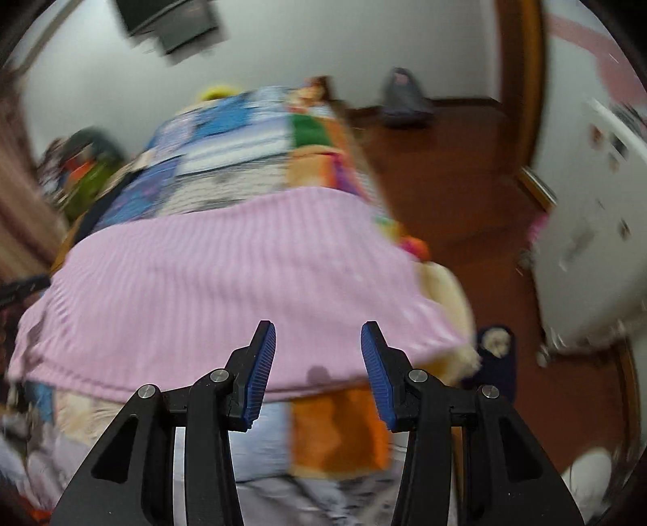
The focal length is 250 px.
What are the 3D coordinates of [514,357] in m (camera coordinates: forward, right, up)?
(0.491, 0.544, -0.242)

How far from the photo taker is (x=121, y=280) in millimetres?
237

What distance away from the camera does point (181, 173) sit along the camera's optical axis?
0.438m

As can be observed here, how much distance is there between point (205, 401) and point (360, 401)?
0.469ft

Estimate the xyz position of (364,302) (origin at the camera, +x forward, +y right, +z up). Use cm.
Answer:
(20.1, 4.0, -2.8)

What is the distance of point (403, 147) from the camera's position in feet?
3.959

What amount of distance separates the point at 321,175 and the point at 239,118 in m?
0.339

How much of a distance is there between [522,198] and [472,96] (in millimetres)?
1252

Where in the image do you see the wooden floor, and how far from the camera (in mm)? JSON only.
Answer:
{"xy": [465, 194], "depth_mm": 922}

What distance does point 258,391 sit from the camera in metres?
0.080

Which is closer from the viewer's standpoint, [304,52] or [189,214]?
[189,214]

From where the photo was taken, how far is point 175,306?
22.6 cm

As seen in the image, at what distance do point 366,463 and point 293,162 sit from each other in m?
0.425

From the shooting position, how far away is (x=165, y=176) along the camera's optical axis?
43.9 cm

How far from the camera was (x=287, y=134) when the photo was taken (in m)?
0.444

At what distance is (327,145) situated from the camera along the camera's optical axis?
436mm

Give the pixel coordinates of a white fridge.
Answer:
(599, 227)

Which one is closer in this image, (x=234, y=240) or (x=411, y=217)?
(x=234, y=240)

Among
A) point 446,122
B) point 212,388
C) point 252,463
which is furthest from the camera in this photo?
point 446,122
